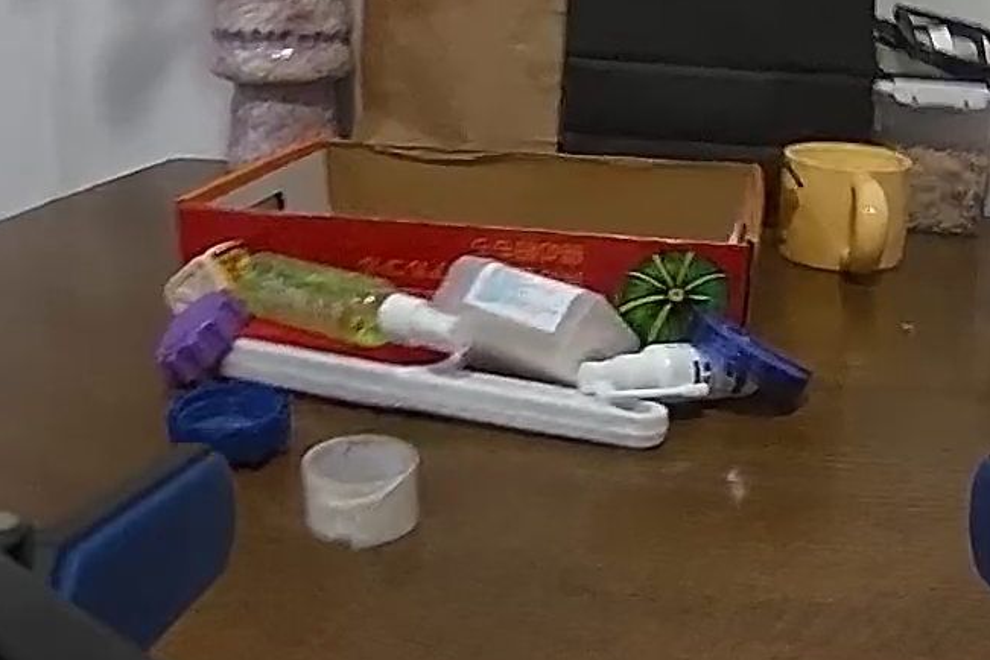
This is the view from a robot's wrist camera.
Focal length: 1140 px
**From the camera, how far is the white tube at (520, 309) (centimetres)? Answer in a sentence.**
The white tube at (520, 309) appears at a camera distance of 52.1 cm.

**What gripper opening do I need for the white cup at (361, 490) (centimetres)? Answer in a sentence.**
In reality, the white cup at (361, 490) is 4.5 cm wide.

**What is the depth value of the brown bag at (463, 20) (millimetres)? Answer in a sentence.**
Relative to the camera, the brown bag at (463, 20) sits at a depth of 994 mm.

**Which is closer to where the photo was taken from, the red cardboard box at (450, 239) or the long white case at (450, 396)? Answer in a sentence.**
The nearer to the camera, of the red cardboard box at (450, 239) and the long white case at (450, 396), is the long white case.

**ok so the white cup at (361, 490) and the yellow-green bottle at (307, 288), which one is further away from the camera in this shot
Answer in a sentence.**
Seen from the camera, of the white cup at (361, 490) and the yellow-green bottle at (307, 288) the further one is the yellow-green bottle.

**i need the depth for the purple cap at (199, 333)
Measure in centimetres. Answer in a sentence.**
The purple cap at (199, 333) has a depth from the camera of 52.4 cm.

